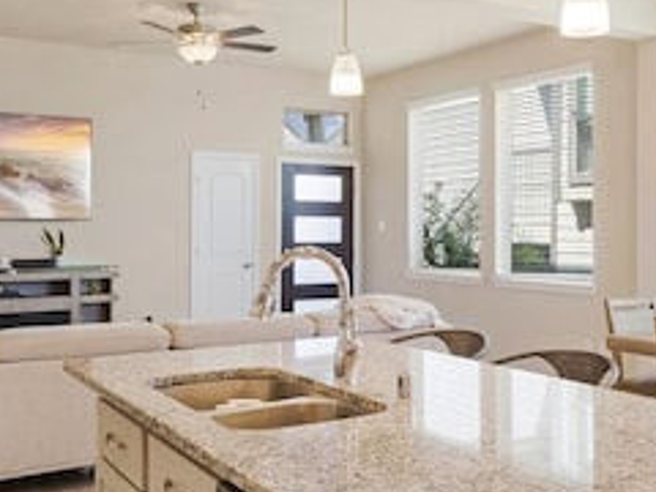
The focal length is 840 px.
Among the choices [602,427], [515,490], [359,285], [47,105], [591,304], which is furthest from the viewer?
[359,285]

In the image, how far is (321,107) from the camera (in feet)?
29.8

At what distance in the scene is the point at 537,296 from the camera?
22.8 feet

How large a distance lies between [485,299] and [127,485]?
18.6 ft

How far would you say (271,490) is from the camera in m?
1.40

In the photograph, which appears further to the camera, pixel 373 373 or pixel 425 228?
pixel 425 228

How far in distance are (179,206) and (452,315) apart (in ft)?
9.34

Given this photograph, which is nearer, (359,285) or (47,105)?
(47,105)

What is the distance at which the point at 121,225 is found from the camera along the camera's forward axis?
8112 mm

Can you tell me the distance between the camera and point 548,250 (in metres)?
6.98

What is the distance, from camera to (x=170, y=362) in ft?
8.84

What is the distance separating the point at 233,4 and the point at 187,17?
572 mm

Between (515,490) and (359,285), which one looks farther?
(359,285)

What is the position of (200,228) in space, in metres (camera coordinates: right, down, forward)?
(-1.21, -0.18, 8.46)

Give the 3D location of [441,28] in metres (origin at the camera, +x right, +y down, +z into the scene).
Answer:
(0.93, -1.76, 6.73)

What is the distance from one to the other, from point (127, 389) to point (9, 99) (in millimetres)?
5989

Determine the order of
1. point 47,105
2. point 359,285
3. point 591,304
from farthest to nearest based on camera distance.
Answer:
point 359,285 > point 47,105 > point 591,304

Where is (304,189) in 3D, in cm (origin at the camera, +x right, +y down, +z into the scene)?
(-22, -60, 908)

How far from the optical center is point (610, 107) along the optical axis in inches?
244

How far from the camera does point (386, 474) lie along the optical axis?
58.3 inches

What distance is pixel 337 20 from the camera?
6.56 meters

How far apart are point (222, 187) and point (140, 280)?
1218mm

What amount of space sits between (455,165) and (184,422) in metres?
6.46
